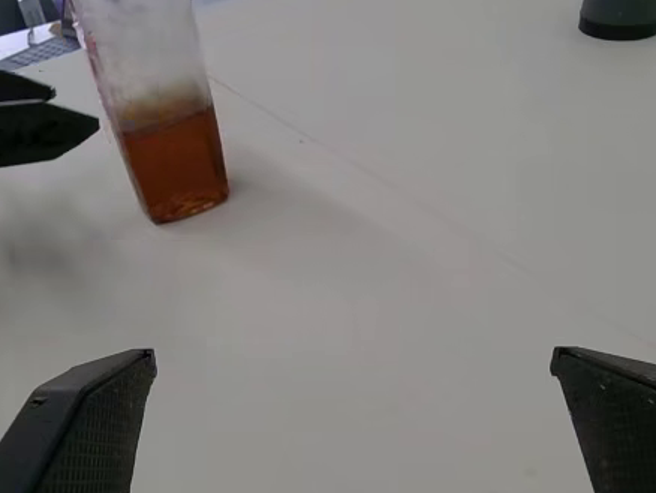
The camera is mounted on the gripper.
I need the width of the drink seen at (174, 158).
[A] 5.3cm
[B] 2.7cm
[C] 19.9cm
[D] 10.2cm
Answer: A
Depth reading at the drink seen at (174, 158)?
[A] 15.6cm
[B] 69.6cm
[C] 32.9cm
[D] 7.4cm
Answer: C
